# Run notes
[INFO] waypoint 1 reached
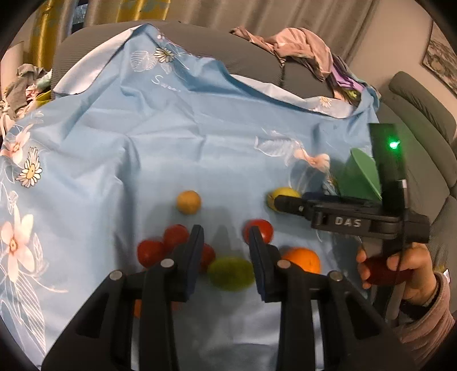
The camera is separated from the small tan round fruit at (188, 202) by 17.4 centimetres.
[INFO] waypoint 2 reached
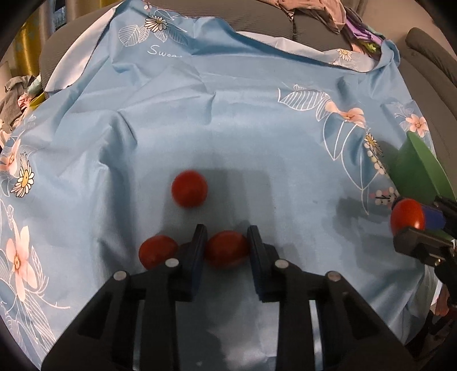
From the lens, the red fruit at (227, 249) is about 10.2 centimetres away.
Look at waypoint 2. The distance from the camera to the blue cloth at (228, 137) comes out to 17.9 centimetres.
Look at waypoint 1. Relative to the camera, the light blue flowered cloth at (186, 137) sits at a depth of 22.1 centimetres.
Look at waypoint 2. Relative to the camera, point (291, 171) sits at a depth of 16.7 centimetres.
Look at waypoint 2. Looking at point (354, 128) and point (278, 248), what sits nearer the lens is point (278, 248).
